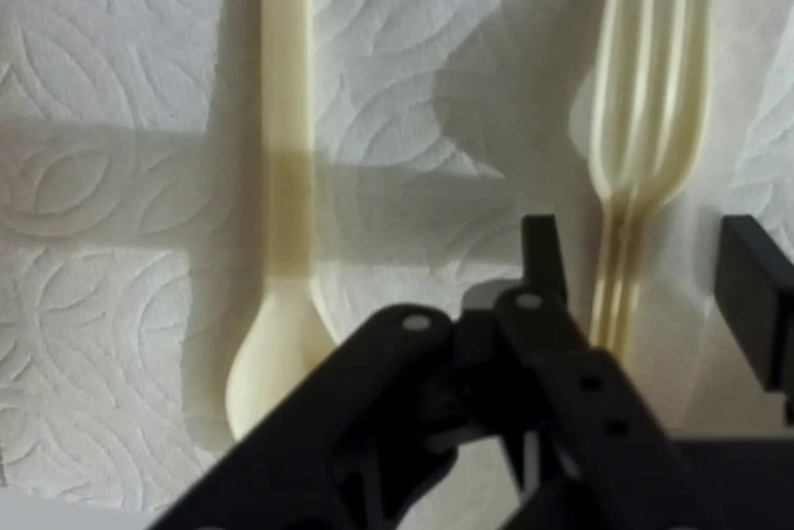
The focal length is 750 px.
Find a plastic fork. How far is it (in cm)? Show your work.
Location: (640, 166)
Edge pixels: (588, 149), (696, 158)
Size in the image = sqrt((696 - 588)^2 + (158 - 149)^2) = 108 px
Physical size: about 2.3 cm
Depth = focal length * physical size / size in the image = 750 * 2.3 / 108 = 16.0 cm
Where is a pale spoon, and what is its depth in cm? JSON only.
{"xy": [288, 131], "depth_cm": 17.1}
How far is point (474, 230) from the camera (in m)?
0.18
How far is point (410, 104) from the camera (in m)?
0.17
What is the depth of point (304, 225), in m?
0.18
